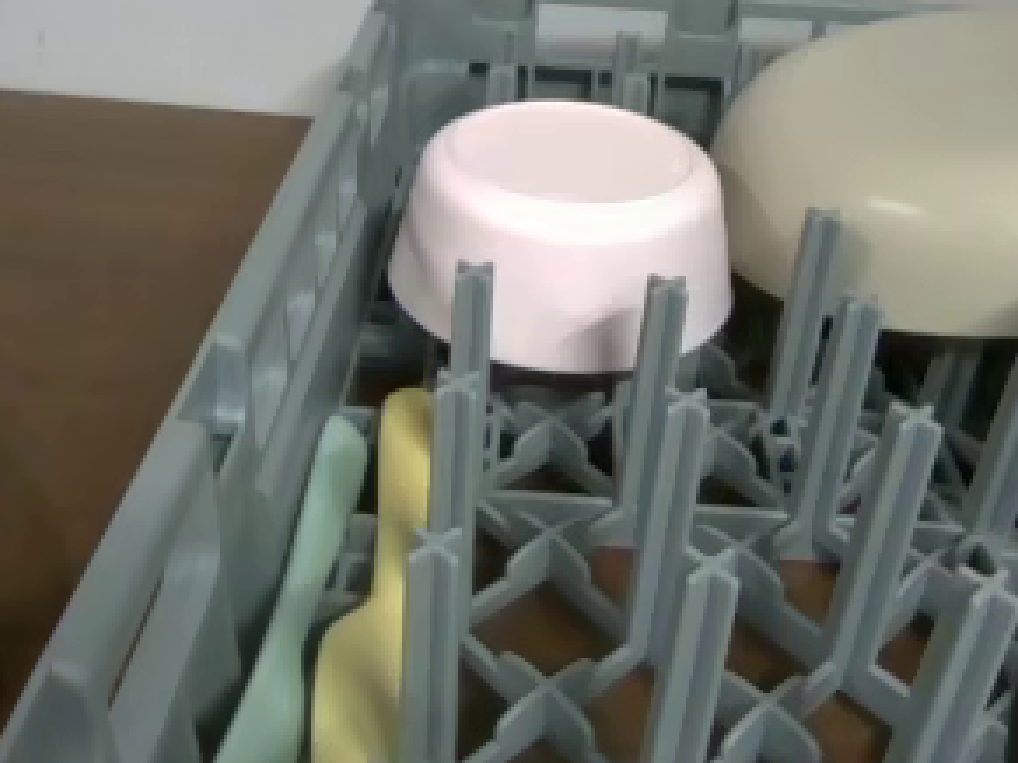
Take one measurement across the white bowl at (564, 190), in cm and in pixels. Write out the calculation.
Physical size ~ 10.3 cm
Opposite edges: (400, 238), (722, 238)
Size in the image = 722 - 400 = 322 px
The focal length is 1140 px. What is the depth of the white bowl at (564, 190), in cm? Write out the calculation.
Distance from the camera = focal length * physical size / size in the image = 1140 * 10.3 / 322 = 36.5 cm
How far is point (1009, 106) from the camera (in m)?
0.383
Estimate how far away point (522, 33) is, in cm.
55.2
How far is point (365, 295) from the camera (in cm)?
42.7
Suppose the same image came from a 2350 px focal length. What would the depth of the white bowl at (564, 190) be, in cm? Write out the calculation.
Distance from the camera = focal length * physical size / size in the image = 2350 * 10.3 / 322 = 75.2 cm
